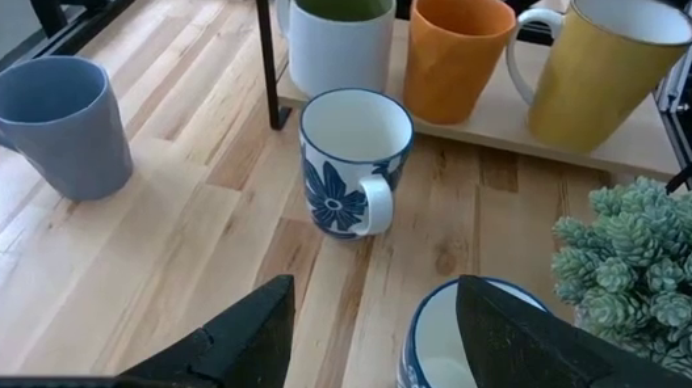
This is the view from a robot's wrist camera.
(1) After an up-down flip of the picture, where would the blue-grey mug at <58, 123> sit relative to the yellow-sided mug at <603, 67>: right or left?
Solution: Left
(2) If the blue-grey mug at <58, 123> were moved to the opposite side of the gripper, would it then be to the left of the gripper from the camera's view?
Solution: No
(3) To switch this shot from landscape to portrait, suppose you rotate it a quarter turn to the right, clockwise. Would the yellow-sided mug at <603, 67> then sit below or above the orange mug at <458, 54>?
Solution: Below
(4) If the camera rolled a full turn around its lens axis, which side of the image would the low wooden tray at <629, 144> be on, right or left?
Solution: Right
